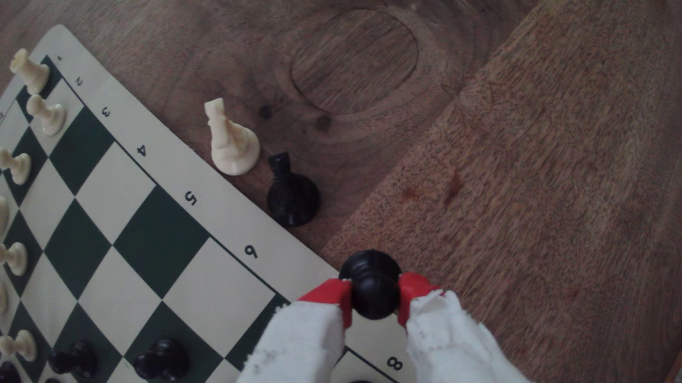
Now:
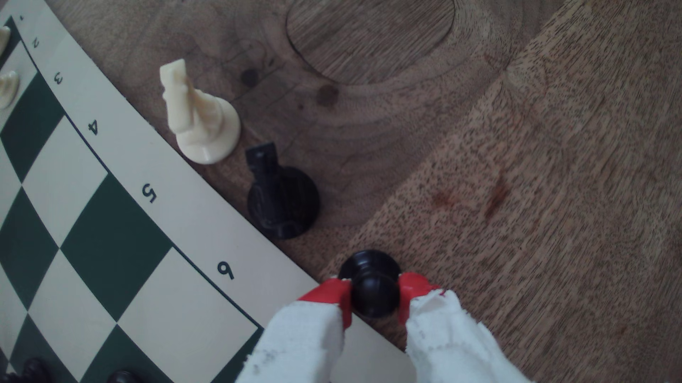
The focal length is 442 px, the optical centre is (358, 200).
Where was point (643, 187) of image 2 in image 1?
[583, 176]
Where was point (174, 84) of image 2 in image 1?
[216, 114]
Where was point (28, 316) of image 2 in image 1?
[77, 305]
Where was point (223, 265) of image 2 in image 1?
[249, 248]
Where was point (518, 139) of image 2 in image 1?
[468, 146]
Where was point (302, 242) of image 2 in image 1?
[307, 228]
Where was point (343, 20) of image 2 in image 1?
[332, 66]
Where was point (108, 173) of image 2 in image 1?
[156, 185]
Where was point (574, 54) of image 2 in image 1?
[516, 76]
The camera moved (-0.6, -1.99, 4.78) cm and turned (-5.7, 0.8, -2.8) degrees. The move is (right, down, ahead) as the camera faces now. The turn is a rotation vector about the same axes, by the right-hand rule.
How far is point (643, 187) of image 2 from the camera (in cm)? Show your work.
Match in image 1: (583, 176)
Lens distortion: too large to triangulate
Estimated depth ≈ 14.0 cm
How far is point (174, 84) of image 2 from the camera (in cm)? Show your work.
Match in image 1: (216, 114)
Lens distortion: too large to triangulate
Estimated depth ≈ 9.8 cm
